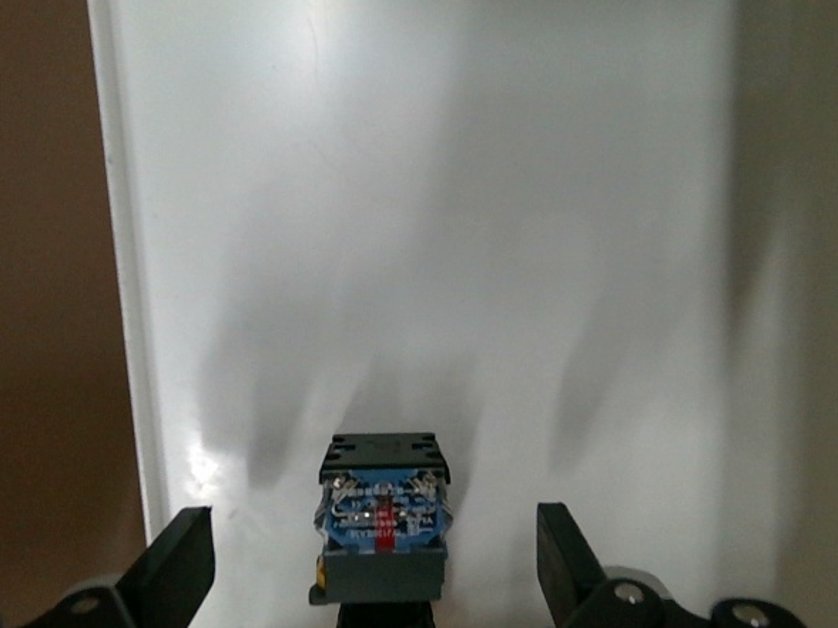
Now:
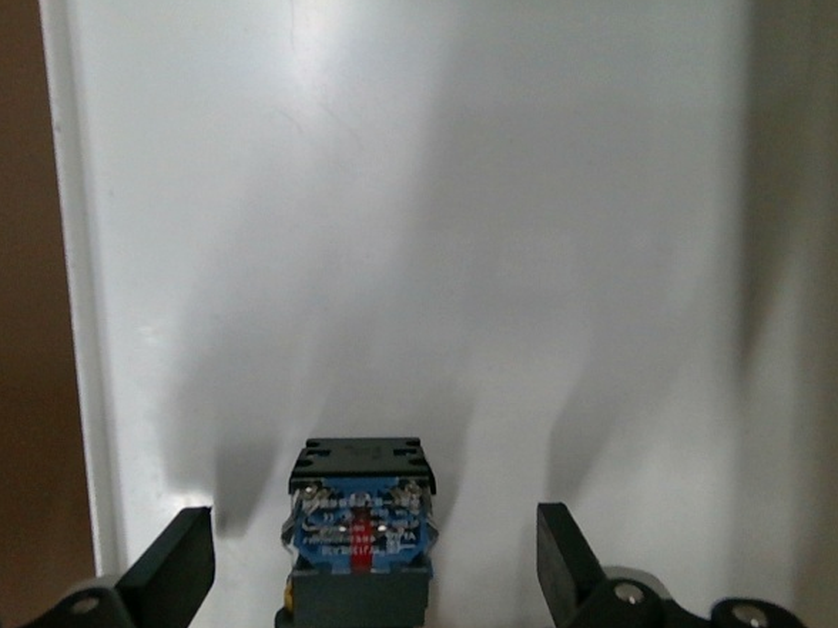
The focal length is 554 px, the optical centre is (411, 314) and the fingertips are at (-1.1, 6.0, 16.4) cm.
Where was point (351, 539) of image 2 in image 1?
[376, 523]
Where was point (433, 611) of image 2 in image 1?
[449, 586]
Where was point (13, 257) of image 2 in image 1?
[71, 274]
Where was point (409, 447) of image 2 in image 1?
[426, 442]
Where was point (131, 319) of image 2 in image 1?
[175, 329]
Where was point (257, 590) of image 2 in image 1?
[291, 568]
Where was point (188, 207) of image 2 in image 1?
[224, 228]
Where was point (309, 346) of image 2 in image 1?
[334, 349]
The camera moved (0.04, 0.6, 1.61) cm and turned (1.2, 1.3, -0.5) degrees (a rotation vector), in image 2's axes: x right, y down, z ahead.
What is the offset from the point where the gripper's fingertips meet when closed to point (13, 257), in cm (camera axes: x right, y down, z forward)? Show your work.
In image 1: (71, 274)
Lens distortion: small
Corrected for the turn = (71, 274) rotated by (-1.2, -1.3, 0.5) degrees = (54, 282)
Disparity in x = 54 - 13 = 41 px
Pixels from centre = 54 - 411 = -357 px
Depth = (focal length × move right - pixels from centre × move ahead) / disparity = (554 × 0.04 - (-357) × 1.61) / 41 = (22.16 - (-574.77)) / 41 = 596.93 / 41 = 14.6 cm
Right of the camera = (x - centre x) × depth / focal length = (13 - 411) × 14.6 / 554 = -10.5 cm
Down from the camera = (y - centre y) × depth / focal length = (257 - 314) × 14.6 / 554 = -1.5 cm
From the fingertips = (right, down, depth) - fingertips = (-10.5, -1.5, 14.6) - (-1.1, 6.0, 16.4) = (-9.4, -7.5, -1.8) cm
Between the fingers? no
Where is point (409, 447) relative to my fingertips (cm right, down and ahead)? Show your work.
In image 1: (426, 442)
Lens distortion: small
Corrected for the turn = (426, 442) rotated by (-1.2, -1.3, 0.5) degrees = (412, 454)
Disparity in y = 454 - 447 = 7 px, too small to triangulate
Estimated depth ≈ 14.8 cm
Right of the camera = (x - centre x) × depth / focal length = (409 - 411) × 14.8 / 554 = -0.1 cm
Down from the camera = (y - centre y) × depth / focal length = (447 - 314) × 14.8 / 554 = 3.6 cm
From the fingertips = (right, down, depth) - fingertips = (-0.1, 3.6, 14.8) - (-1.1, 6.0, 16.4) = (1.0, -2.4, -1.6) cm
Between the fingers? no
